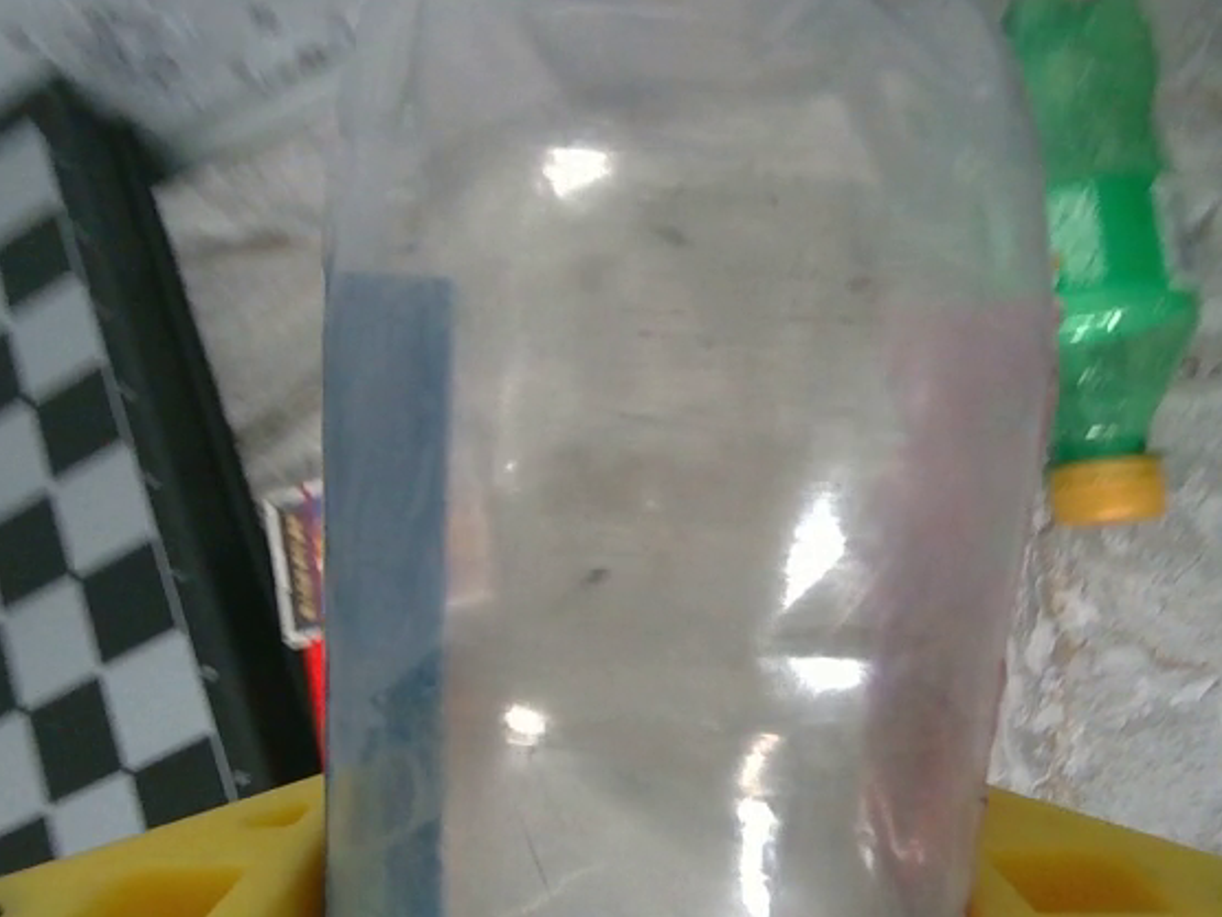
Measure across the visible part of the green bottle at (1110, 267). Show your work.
True size ≈ 14.9 cm
Edges: (1085, 1), (1135, 519)
Size in the image = √((1135 - 1085)² + (519 - 1)²) = 520 px
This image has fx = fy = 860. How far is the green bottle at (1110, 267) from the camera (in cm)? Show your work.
Distance = focal length · true size / size in the image = 860 · 14.9 / 520 = 24.6 cm
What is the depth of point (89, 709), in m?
0.325
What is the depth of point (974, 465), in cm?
6.7
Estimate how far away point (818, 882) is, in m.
0.059
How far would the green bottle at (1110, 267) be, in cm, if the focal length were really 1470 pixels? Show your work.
Distance = focal length · true size / size in the image = 1470 · 14.9 / 520 = 42.1 cm
